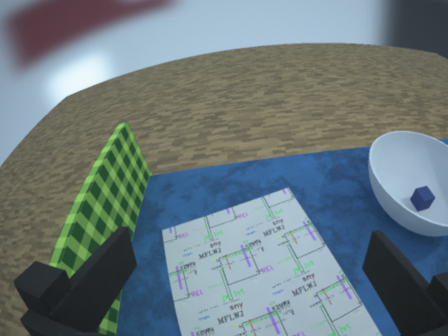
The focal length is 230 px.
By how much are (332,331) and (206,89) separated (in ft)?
8.75

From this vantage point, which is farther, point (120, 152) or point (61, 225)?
point (61, 225)

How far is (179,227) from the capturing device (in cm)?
34.4

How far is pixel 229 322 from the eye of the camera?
225 mm

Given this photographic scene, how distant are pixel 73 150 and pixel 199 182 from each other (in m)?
2.44

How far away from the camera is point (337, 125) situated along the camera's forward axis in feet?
5.43

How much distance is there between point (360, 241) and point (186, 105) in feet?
7.58

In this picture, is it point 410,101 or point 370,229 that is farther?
point 410,101

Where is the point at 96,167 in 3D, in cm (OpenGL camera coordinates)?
(-18.1, 0.3, -29.7)

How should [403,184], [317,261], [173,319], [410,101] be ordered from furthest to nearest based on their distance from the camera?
[410,101] > [403,184] > [317,261] > [173,319]

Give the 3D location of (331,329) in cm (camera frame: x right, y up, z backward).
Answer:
(11.2, -17.6, -19.2)

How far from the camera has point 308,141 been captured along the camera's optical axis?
1.56 m

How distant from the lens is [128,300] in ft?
0.87

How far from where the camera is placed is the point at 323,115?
1.80 metres

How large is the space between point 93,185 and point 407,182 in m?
0.48

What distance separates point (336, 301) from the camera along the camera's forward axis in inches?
8.43

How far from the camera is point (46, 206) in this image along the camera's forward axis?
1.59m
